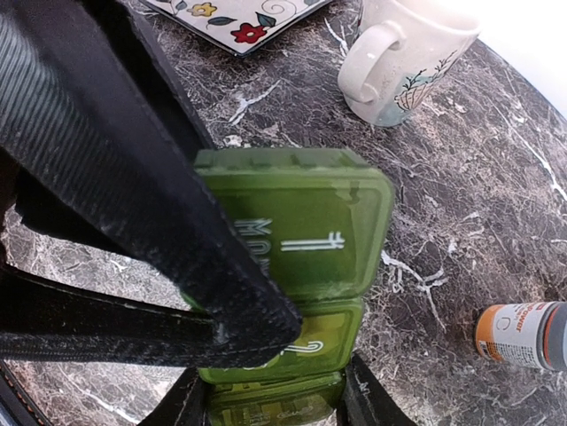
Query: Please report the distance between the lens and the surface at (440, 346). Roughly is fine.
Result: 22 cm
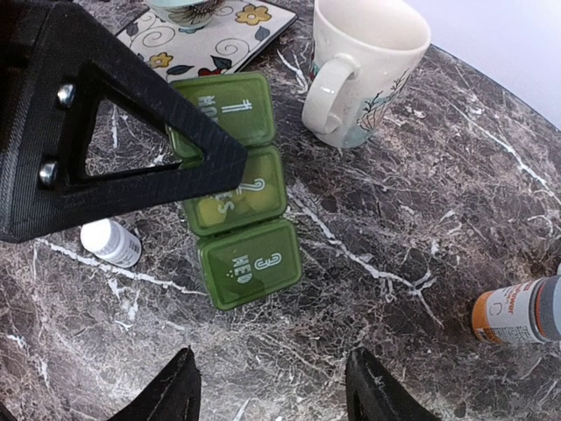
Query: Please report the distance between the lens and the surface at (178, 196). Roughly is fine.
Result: 9 cm
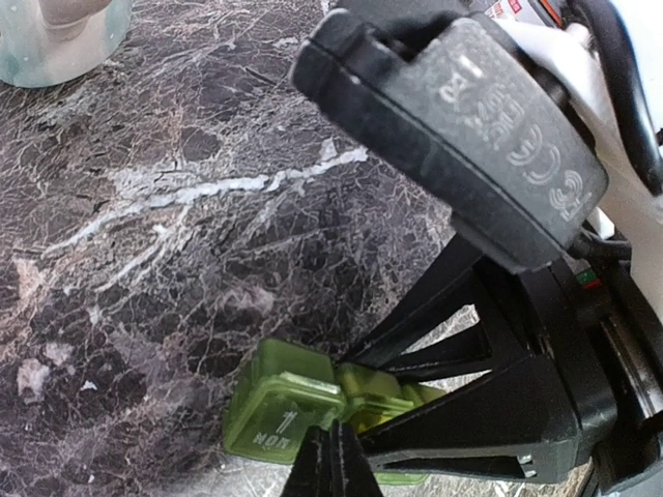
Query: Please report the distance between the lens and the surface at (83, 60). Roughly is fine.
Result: 11 cm
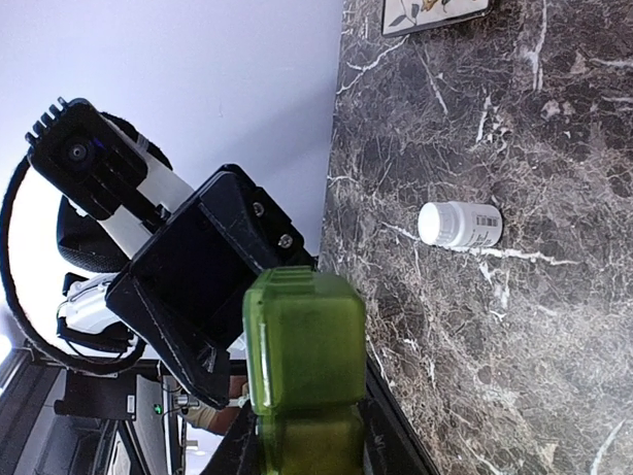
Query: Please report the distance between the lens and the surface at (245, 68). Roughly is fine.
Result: 61 cm
